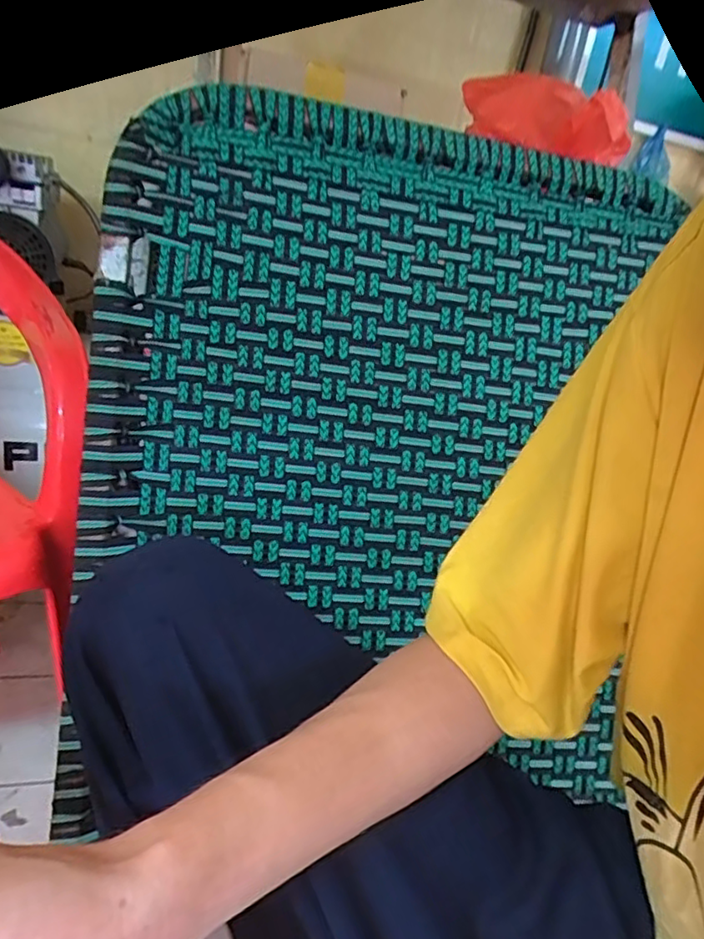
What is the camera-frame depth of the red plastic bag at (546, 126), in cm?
84.2
